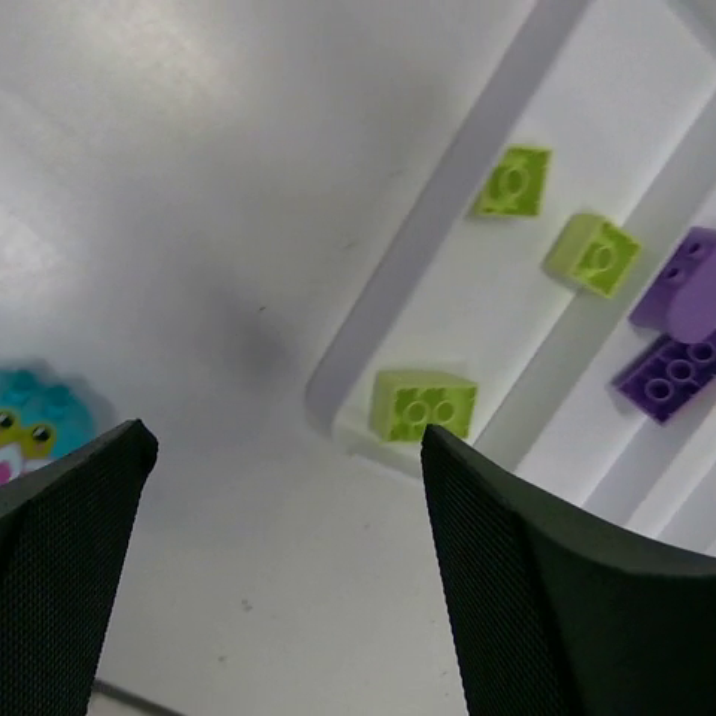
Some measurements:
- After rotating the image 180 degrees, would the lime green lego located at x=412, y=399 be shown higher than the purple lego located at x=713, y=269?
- yes
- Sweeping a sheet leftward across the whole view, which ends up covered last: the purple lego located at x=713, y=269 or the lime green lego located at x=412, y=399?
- the lime green lego
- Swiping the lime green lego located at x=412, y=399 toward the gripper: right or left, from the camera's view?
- left
